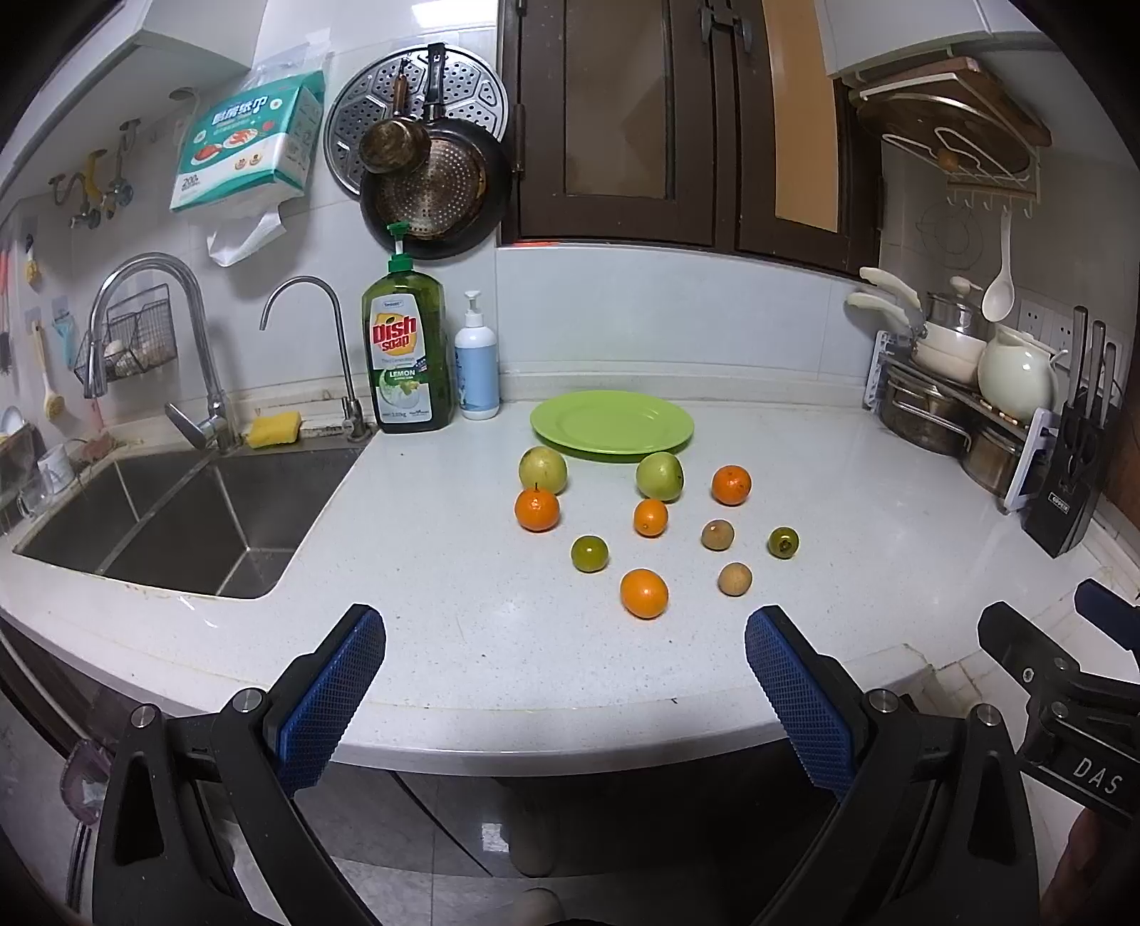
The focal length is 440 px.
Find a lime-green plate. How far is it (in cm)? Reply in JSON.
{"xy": [615, 422], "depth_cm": 60.8}
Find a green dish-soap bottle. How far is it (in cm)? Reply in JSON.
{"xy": [401, 307], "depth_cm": 50.1}
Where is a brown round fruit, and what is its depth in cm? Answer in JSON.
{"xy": [718, 535], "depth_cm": 36.0}
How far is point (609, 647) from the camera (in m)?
0.28
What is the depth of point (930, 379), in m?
0.53
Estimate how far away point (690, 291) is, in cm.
63.6
